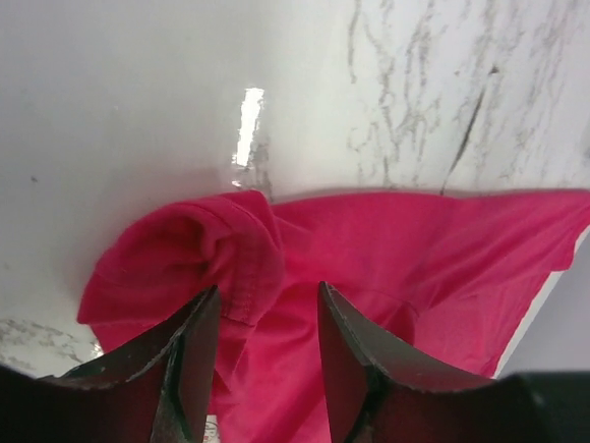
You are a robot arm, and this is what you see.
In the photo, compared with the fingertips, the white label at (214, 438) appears lower.
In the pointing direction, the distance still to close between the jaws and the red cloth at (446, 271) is 3.5in.
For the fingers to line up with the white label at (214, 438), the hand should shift 1.0in left.
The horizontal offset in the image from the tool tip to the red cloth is 5.2in right.
